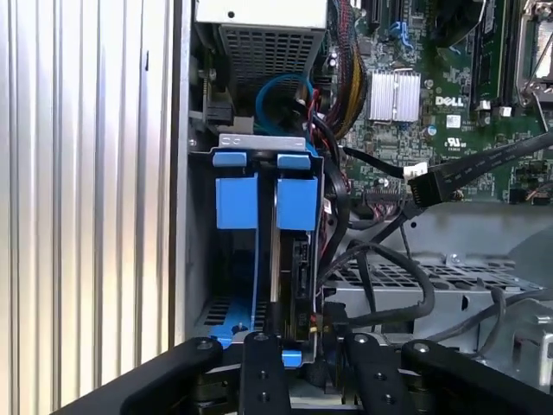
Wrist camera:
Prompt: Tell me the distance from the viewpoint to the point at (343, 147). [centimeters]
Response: 30.6 cm

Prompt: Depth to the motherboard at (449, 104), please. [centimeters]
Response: 31.1 cm

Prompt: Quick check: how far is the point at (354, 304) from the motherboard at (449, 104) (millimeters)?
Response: 207 mm

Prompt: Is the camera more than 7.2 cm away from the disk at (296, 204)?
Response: yes

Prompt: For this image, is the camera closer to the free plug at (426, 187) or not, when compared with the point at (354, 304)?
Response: yes

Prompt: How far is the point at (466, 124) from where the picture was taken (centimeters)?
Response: 31.3 cm

